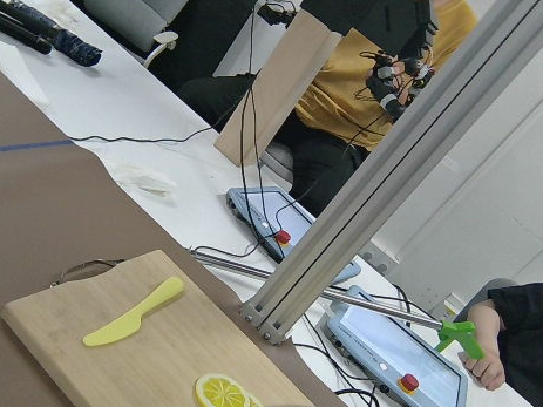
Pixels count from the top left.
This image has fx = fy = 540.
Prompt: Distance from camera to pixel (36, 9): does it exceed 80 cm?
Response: Yes.

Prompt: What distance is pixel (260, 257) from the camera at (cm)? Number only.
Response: 107.8

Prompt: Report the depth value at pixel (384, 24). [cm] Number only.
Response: 117.8

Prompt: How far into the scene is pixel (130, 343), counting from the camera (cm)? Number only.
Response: 53.6

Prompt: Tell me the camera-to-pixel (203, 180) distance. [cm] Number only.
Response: 120.9

